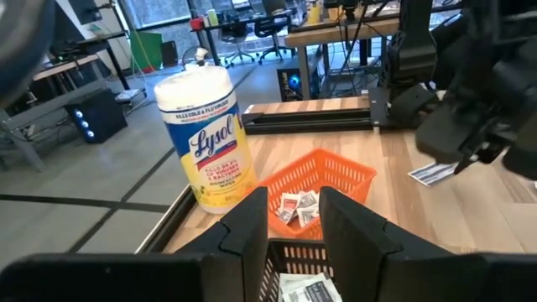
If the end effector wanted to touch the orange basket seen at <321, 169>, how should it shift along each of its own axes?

0.075 m right, 0.125 m down and 0.324 m forward

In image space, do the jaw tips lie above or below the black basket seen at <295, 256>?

Above

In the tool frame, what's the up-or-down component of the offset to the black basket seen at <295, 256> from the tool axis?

0.160 m down

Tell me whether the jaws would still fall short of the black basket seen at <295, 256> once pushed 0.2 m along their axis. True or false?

False

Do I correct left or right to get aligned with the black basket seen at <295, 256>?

Right

